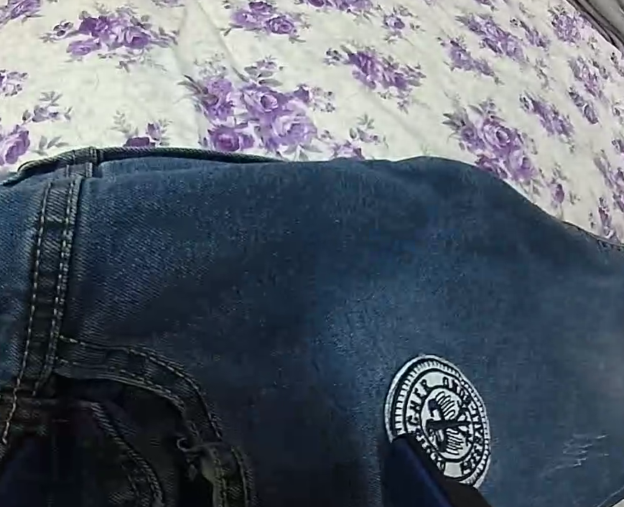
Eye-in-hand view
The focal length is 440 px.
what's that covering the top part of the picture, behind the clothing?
it's a white cloth with purple flowers printed on it.
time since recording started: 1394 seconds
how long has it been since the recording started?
it's been 1394 seconds since the recording started.
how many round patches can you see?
just one
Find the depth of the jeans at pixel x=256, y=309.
122 millimeters
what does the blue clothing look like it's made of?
it looks like it's made of denim.
